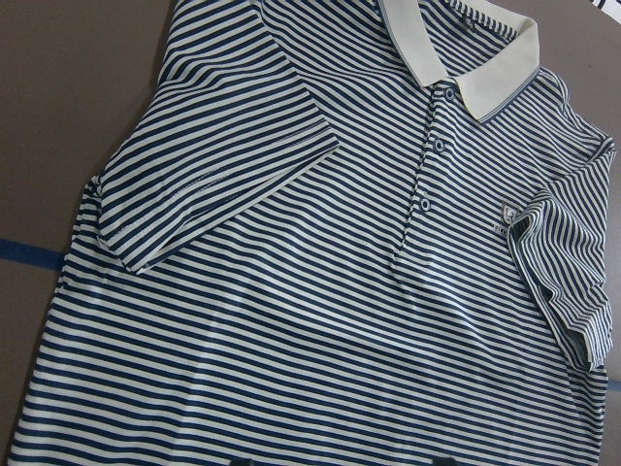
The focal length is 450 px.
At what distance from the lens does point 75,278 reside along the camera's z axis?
0.245 metres

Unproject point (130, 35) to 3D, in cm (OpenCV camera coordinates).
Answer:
(-11.0, -12.2, 27.4)

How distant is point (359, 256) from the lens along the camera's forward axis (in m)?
0.322

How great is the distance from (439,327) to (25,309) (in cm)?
27.1

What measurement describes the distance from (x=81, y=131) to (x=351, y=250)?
0.185 meters

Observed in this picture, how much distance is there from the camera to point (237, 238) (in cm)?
28.5

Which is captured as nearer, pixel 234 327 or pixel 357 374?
pixel 234 327

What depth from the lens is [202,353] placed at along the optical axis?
0.876 ft

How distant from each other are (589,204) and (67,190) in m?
0.438

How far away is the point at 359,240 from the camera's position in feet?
1.062

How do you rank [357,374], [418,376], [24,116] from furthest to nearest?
1. [418,376]
2. [357,374]
3. [24,116]

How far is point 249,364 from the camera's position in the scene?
0.280 metres

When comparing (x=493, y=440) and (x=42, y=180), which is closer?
(x=42, y=180)

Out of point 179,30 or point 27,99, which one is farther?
point 179,30

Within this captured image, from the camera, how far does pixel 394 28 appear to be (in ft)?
1.153

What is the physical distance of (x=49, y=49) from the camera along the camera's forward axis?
253 millimetres

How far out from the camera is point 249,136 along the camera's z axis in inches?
11.43

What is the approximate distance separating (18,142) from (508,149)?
0.374 m

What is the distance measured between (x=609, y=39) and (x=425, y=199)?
342 mm

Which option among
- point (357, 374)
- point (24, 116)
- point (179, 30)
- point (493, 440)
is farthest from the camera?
point (493, 440)

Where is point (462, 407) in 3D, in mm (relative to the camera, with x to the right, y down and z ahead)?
(116, 132, 346)

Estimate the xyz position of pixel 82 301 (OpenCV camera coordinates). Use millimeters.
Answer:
(-124, 36, 245)

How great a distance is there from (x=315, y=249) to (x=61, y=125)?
16.9 centimetres
